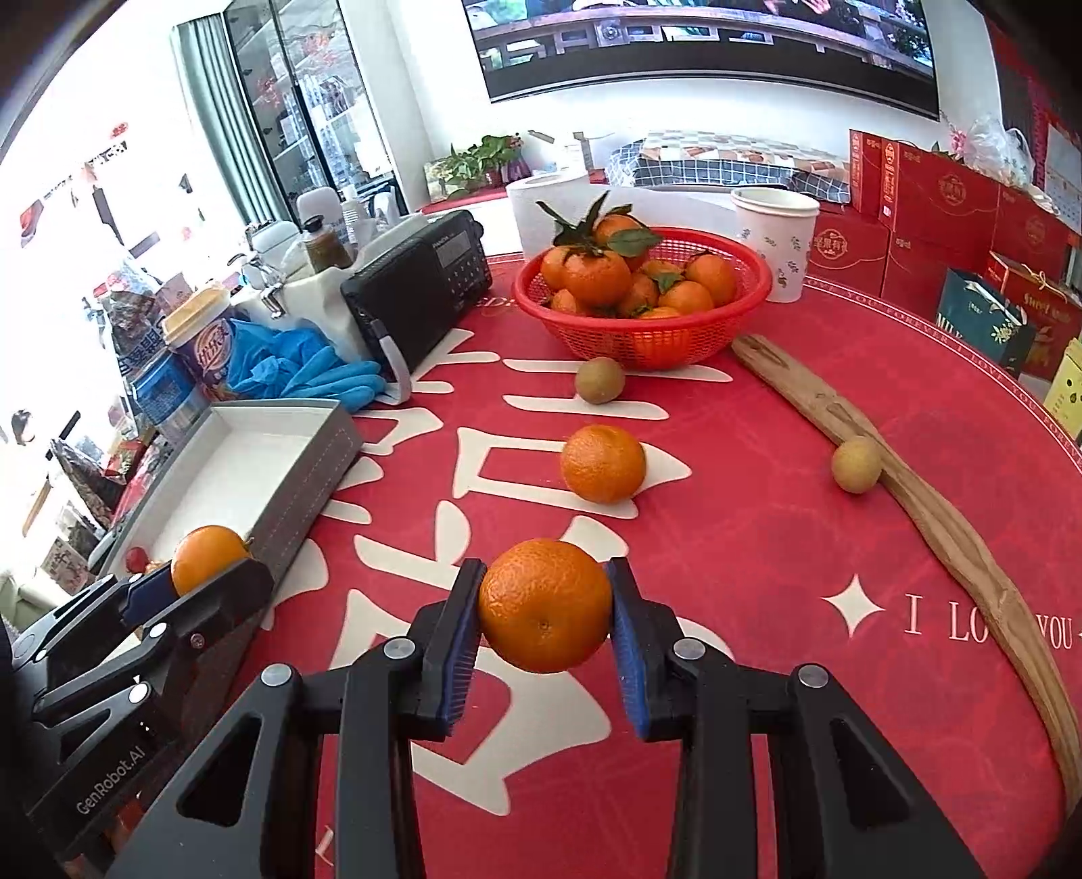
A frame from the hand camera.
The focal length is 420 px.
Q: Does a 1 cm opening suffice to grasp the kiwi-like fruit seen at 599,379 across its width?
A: no
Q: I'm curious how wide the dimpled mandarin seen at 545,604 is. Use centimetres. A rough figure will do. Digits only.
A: 3
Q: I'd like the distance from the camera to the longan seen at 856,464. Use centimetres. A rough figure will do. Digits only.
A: 15
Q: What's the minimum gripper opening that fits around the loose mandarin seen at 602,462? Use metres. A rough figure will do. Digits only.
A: 0.04
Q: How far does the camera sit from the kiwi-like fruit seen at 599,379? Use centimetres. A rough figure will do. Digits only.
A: 22
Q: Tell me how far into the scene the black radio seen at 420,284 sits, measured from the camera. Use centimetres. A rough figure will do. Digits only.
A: 29
